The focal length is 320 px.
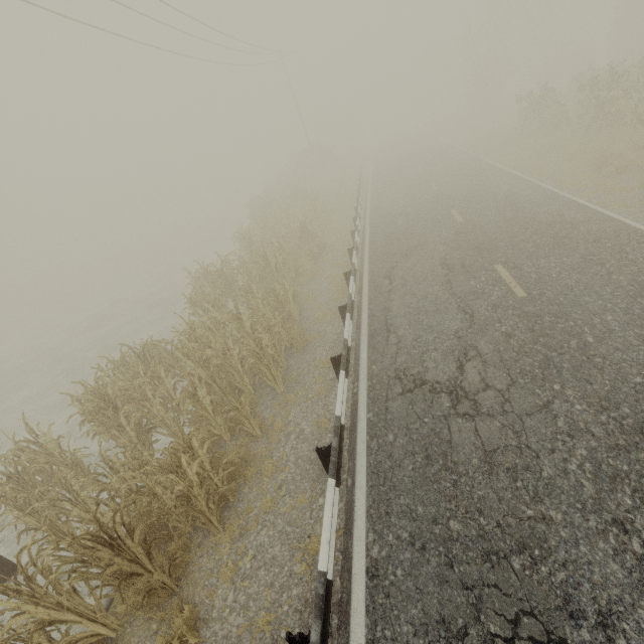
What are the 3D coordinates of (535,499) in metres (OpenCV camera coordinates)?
(2.57, 2.13, 3.87)

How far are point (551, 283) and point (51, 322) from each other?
2658 centimetres

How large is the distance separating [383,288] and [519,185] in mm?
9086

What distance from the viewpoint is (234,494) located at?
18.0ft

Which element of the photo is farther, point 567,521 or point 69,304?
point 69,304

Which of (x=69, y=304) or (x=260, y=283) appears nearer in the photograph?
(x=260, y=283)

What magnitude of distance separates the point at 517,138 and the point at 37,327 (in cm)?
3392

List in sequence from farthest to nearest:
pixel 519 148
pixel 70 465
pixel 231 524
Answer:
pixel 519 148 > pixel 70 465 > pixel 231 524

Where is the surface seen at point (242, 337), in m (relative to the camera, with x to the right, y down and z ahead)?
(-1.98, 0.39, 7.96)

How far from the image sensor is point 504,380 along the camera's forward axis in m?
5.44

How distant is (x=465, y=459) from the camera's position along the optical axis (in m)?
4.56

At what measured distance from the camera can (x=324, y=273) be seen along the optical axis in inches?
498

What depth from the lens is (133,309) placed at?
687 inches

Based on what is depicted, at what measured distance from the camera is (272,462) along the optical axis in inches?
229

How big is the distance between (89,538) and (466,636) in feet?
13.6

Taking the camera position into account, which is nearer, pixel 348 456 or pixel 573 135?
pixel 348 456

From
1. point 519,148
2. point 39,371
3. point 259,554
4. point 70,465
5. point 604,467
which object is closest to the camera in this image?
point 604,467

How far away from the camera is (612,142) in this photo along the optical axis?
49.5ft

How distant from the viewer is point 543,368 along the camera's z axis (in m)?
5.39

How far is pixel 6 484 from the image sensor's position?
6.05m

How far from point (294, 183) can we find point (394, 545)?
29975 millimetres
